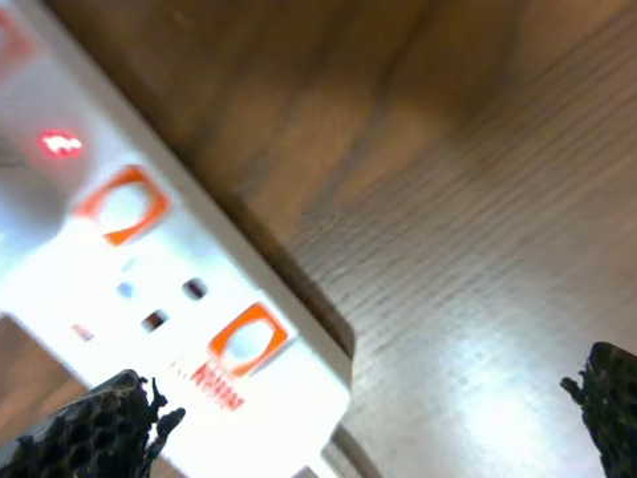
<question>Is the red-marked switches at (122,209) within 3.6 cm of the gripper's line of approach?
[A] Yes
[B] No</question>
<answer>B</answer>
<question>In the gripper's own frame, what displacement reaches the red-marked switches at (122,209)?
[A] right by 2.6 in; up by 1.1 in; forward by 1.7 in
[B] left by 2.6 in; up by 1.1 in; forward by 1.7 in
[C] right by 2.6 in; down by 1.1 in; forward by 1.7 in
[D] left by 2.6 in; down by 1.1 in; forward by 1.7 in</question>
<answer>B</answer>
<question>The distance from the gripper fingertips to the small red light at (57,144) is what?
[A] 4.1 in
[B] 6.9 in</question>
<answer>A</answer>
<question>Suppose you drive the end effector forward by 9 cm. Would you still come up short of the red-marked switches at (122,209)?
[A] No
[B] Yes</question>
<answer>A</answer>
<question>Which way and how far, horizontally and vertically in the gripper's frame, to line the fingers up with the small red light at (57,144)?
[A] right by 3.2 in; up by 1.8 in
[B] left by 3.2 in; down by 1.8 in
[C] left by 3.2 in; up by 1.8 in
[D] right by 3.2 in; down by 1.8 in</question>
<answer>C</answer>
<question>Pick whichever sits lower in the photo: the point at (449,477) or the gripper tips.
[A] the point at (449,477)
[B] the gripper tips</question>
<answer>A</answer>
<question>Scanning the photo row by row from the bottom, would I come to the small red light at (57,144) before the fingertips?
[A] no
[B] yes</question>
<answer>A</answer>
